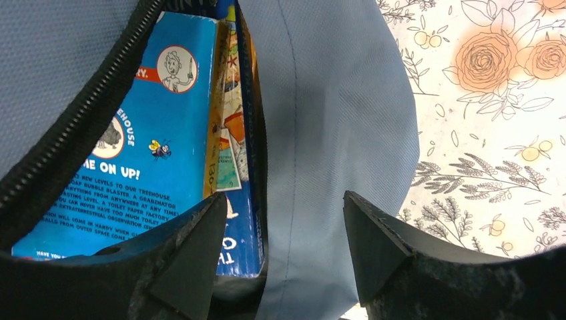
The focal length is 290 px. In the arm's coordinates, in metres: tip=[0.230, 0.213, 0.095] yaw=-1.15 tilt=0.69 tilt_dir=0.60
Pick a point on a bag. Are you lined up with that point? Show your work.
Bag: pixel (340, 121)
Where the gripper would land if lowered vertically: (294, 179)
Gap right in the image ≈ 0.029 m
Gap up in the image ≈ 0.037 m
Image right, in the arm's axes = (cos(yaw), sin(yaw)) = (cos(-1.15), sin(-1.15)) = (0.408, -0.913)
Image up, in the arm's axes = (-sin(yaw), cos(yaw)) = (0.913, 0.408)
Move = gap right × image right + gap up × image up = 0.029 × (0.408, -0.913) + 0.037 × (0.913, 0.408) = (0.046, -0.011) m
New position = tip + move = (0.230, 0.213) + (0.046, -0.011) = (0.276, 0.202) m
Distance to move = √(0.046² + (-0.011)²) = 0.047 m
Lined up (within 0.02 m)? 0.047 ≥ 0.02, so no
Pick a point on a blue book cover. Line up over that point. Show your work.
Blue book cover: pixel (138, 183)
Where the gripper would land if lowered vertically: (294, 179)
Gap right in the image ≈ -0.087 m
Gap up in the image ≈ 0.003 m
Image right, in the arm's axes = (cos(yaw), sin(yaw)) = (cos(-1.15), sin(-1.15)) = (0.408, -0.913)
Image up, in the arm's axes = (-sin(yaw), cos(yaw)) = (0.913, 0.408)
Move = gap right × image right + gap up × image up = -0.087 × (0.408, -0.913) + 0.003 × (0.913, 0.408) = (-0.033, 0.081) m
New position = tip + move = (0.230, 0.213) + (-0.033, 0.081) = (0.197, 0.294) m
Distance to move = √((-0.033)² + 0.081²) = 0.087 m
Lined up already (within 0.02 m)? 0.087 ≥ 0.02, so no
